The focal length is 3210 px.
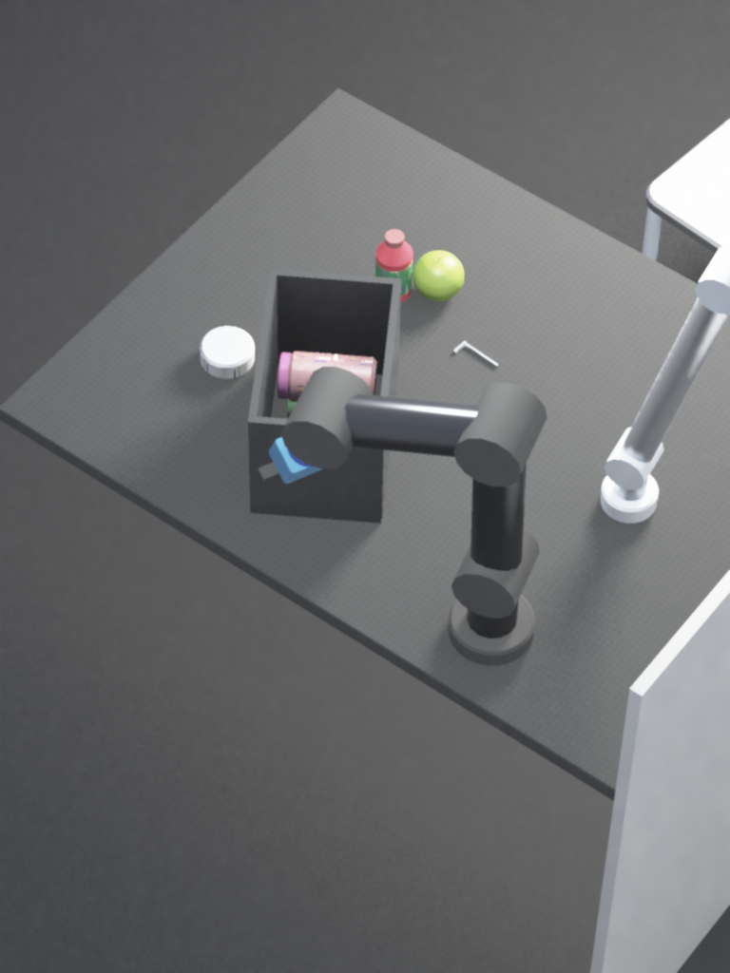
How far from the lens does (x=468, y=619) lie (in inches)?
184.61

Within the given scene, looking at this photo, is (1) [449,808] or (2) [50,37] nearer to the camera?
(1) [449,808]

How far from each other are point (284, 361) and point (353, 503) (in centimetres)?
23.7

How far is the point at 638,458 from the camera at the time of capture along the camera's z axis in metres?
4.75

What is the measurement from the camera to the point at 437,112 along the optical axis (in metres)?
6.59

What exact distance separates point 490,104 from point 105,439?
1.93m

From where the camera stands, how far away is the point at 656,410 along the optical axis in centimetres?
464.6

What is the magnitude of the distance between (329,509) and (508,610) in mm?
390

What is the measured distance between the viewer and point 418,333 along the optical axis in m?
5.08

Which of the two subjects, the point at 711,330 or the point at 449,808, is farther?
the point at 449,808

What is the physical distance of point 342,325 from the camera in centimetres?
493.9

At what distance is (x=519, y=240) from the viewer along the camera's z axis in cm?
520.5

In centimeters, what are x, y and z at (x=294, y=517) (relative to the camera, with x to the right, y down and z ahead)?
(-10.7, 4.7, 485.5)

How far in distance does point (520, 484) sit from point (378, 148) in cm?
108.9

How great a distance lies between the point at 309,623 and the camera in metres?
5.80

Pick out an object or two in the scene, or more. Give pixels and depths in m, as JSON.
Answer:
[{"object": "can", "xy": [226, 352], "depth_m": 5.006}]

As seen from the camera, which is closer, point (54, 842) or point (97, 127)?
point (54, 842)

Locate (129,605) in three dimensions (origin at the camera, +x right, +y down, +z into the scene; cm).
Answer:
(-42.7, 21.7, 582.2)
